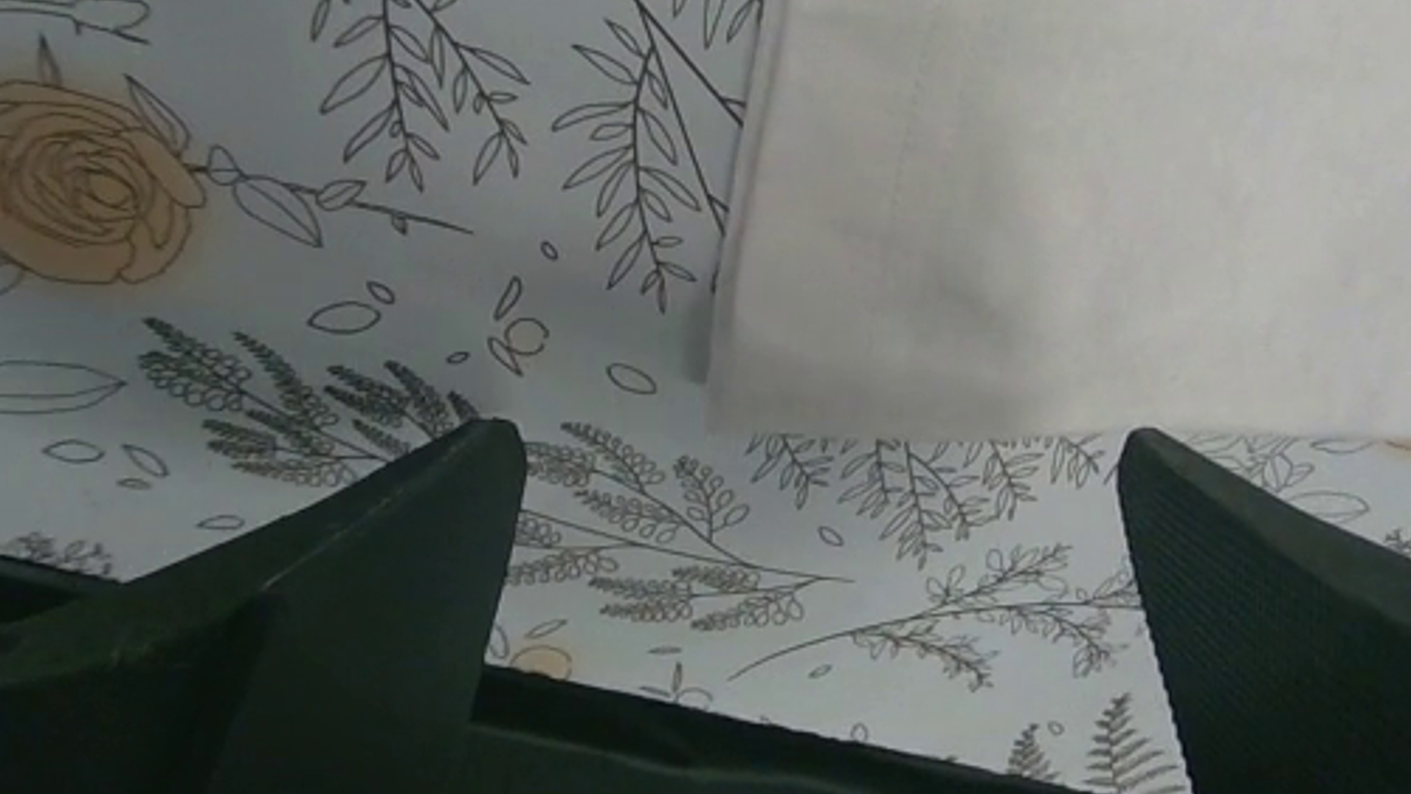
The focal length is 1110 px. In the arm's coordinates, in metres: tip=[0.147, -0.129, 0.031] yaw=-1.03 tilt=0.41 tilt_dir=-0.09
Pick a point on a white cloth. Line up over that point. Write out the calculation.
White cloth: pixel (1251, 52)
Going straight down, the gripper lands at: (778, 372)
Error right in the image ≈ 0.067 m
Error up in the image ≈ 0.046 m
Image right, in the arm's axes = (cos(yaw), sin(yaw)) = (cos(-1.03), sin(-1.03)) = (0.515, -0.857)
Image up, in the arm's axes = (-sin(yaw), cos(yaw)) = (0.857, 0.515)
Move = error right × image right + error up × image up = 0.067 × (0.515, -0.857) + 0.046 × (0.857, 0.515) = (0.074, -0.034) m
Target = tip + move = (0.147, -0.129) + (0.074, -0.034) = (0.221, -0.163) m
Distance to move = √(0.074² + (-0.034)²) = 0.081 m
Lined up before moving (within 0.02 m)? 0.081 ≥ 0.02, so no
